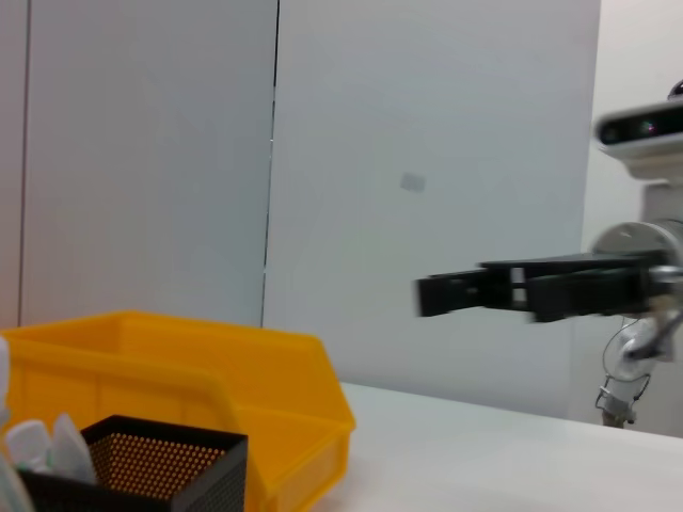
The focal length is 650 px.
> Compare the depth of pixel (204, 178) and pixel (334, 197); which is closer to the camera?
pixel (204, 178)
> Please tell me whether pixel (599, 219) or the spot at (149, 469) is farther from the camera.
pixel (599, 219)
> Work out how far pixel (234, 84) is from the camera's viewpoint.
around 784 millimeters
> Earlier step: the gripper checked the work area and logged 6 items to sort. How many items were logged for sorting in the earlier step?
The earlier step logged 6 items to sort.
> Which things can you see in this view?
Yellow bin, black mesh container, robot arm, white table, pale wall panels
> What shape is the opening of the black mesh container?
Roughly rectangular
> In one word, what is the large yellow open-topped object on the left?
Bin
